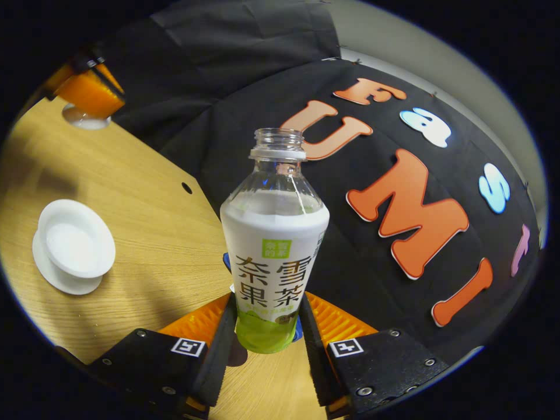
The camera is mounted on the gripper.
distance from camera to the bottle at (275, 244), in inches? 3.0 inches
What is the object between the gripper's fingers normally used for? Holding a drink
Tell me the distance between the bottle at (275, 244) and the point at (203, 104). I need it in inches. 35.9 inches
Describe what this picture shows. A gripper with orange and black fingers holds an open plastic bottle over a wooden table with a white dish on it, in front of a black backdrop decorated with colourful letters.
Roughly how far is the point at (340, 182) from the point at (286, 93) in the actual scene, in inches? 22.7 inches
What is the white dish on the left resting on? A wooden table
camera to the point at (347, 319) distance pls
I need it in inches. 3.7 inches
